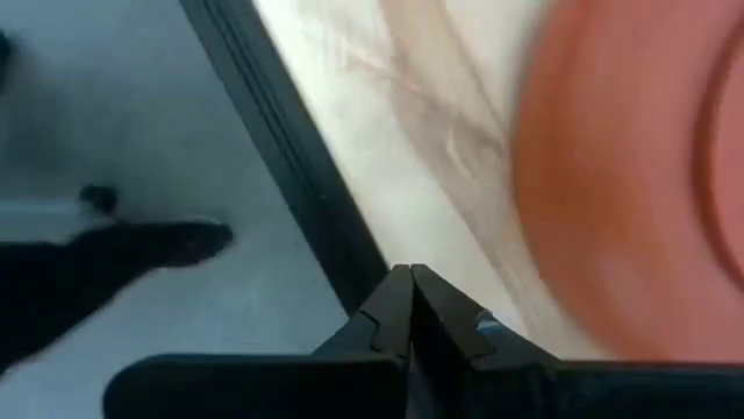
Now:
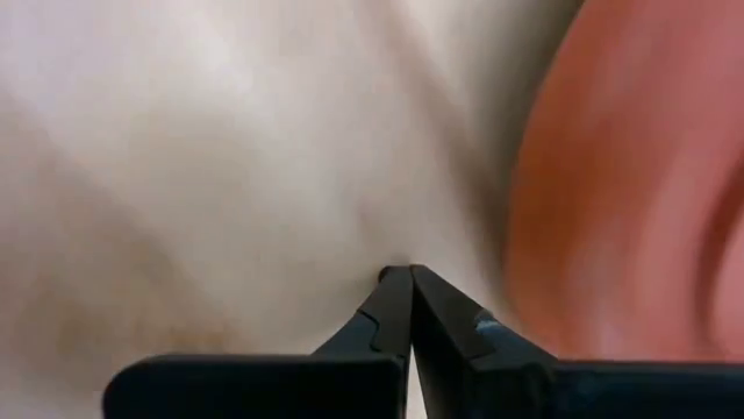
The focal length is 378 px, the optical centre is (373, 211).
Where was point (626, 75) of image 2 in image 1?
out of view
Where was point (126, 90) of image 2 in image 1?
out of view
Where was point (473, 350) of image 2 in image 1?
on the gripper
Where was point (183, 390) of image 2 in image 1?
on the gripper
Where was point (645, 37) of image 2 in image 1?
out of view
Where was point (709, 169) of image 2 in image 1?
out of view
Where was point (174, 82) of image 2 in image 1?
out of view
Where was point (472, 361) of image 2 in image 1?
on the gripper
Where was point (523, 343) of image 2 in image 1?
on the gripper
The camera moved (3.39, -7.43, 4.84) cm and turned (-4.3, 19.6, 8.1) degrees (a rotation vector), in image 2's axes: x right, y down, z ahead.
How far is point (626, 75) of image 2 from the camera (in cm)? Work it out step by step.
Same point in image 1: out of view, so can't triangulate
Depth by eye ≈ 9.6 cm
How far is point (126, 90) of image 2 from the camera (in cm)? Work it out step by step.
Same point in image 1: out of view, so can't triangulate
Depth by eye ≈ 7.5 cm
